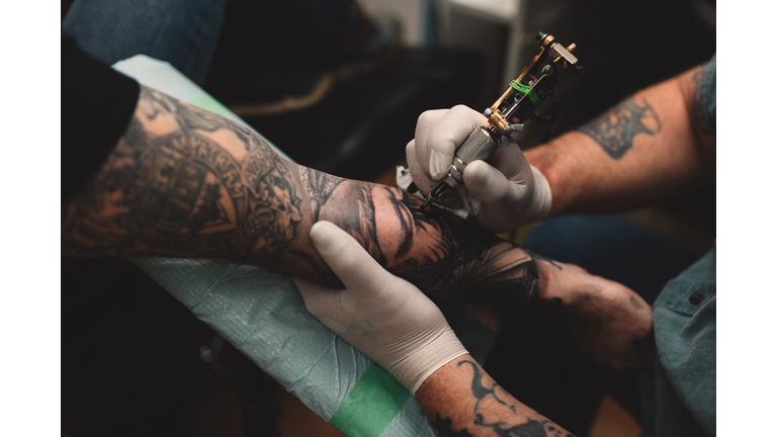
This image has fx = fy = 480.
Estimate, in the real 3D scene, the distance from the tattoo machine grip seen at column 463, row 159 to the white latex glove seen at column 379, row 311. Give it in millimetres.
132 millimetres.
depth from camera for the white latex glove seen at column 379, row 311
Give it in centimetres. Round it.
37 centimetres.
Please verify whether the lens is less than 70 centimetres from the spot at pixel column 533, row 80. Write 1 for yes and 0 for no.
1
